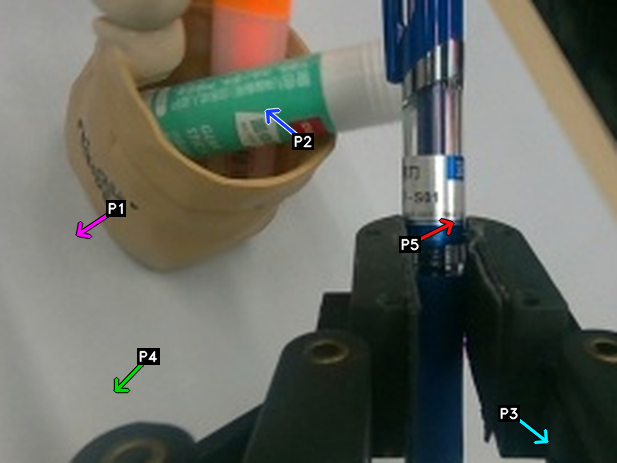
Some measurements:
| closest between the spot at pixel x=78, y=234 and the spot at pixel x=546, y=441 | the spot at pixel x=546, y=441 |
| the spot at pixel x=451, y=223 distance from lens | 3.2 in |
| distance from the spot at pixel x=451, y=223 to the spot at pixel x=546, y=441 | 1.3 in |
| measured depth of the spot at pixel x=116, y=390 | 7.9 in |
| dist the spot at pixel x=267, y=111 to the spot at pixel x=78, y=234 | 3.7 in |
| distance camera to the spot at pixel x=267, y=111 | 6.7 in |
